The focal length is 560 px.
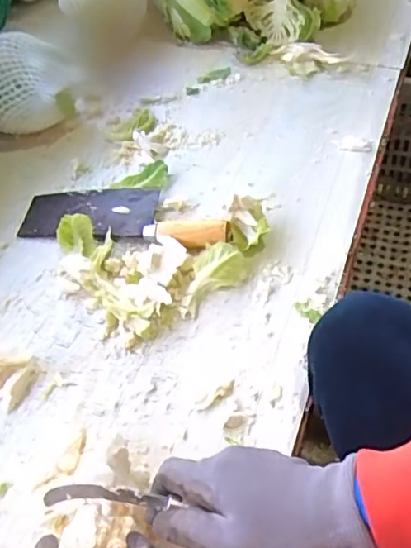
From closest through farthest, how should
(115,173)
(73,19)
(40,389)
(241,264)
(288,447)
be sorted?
(288,447) → (40,389) → (241,264) → (115,173) → (73,19)

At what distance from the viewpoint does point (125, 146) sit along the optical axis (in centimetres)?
78.2

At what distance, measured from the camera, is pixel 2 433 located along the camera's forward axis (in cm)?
54.3

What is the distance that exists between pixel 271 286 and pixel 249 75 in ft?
1.378

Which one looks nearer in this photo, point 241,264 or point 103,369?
point 103,369

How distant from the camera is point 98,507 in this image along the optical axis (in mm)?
401

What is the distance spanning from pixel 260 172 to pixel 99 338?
0.311m

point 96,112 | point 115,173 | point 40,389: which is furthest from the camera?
point 96,112

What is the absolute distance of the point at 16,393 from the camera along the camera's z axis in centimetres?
56.7

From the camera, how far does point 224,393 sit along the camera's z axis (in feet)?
1.770

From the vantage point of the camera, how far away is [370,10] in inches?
42.55

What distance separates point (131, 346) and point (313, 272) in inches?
8.50

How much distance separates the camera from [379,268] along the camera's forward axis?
103.6cm

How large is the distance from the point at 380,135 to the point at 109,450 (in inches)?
21.58

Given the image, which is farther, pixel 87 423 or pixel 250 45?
pixel 250 45

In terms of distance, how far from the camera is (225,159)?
767mm

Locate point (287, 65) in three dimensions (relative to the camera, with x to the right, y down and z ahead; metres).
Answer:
(0.132, -0.334, 0.878)

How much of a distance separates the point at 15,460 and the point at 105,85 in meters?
0.584

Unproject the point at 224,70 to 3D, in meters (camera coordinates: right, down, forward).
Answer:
(0.030, -0.328, 0.885)

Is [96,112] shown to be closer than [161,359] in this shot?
No

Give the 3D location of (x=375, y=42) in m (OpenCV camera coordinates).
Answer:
(0.305, -0.416, 0.976)

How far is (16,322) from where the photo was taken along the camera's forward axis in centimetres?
62.4

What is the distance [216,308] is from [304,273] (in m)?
0.108
